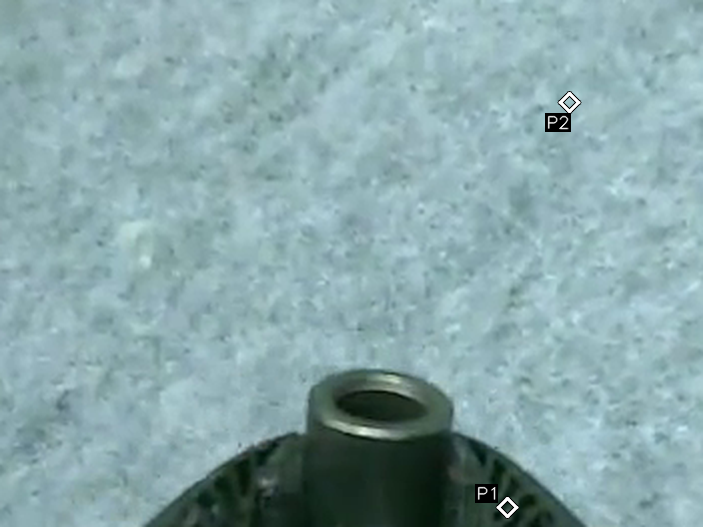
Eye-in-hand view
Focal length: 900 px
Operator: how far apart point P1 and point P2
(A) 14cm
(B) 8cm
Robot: B
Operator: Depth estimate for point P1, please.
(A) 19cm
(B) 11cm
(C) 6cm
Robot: B
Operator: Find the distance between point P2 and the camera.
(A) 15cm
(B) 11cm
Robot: A
